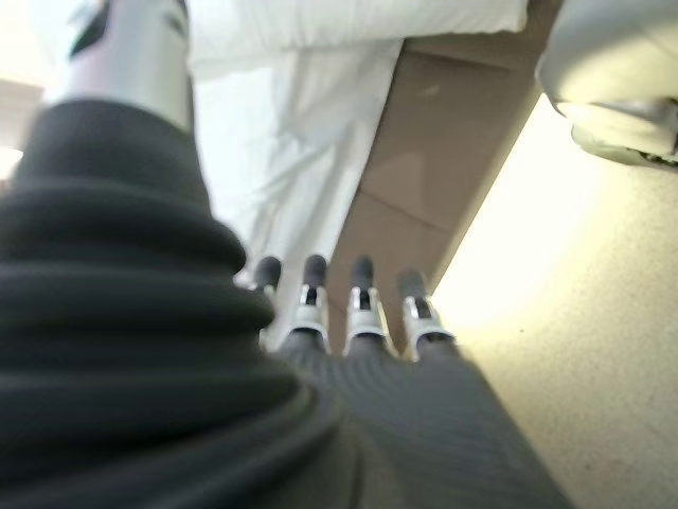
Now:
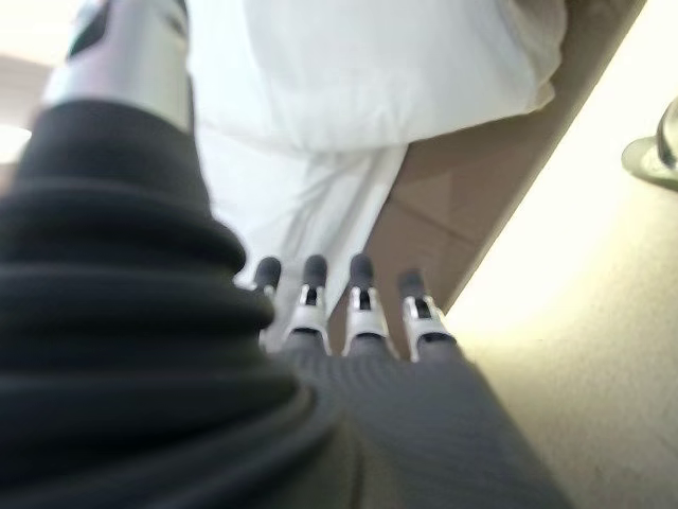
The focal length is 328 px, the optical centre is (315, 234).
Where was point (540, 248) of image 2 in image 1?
[515, 236]
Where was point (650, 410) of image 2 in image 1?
[637, 398]
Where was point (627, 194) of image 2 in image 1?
[598, 176]
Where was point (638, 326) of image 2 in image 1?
[618, 310]
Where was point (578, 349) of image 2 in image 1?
[560, 338]
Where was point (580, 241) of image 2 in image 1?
[553, 226]
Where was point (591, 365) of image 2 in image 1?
[574, 354]
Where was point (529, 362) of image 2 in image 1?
[511, 354]
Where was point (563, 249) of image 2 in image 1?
[537, 236]
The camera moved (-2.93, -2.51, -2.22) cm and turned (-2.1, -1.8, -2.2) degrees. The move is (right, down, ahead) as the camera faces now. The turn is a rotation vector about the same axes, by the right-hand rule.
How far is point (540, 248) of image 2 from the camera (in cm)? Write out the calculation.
Match in image 1: (515, 236)
Lens distortion: small
Without the rotation = (515, 236) rotated by (2.1, 1.8, 2.2) degrees = (529, 232)
Shift in y = 232 - 248 = -16 px
Pixels from centre = 232 - 234 = -2 px
Depth = (focal length × move down - pixels from centre × move ahead) / shift = (328 × (-2.51) - (-2) × (-2.22)) / (-16) = (-823.28 - 4.44) / (-16) = -827.72 / (-16) = 51.7 cm
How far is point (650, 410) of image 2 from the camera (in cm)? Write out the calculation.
Match in image 1: (637, 398)
Lens distortion: too large to triangulate
Depth by eye ≈ 44.3 cm
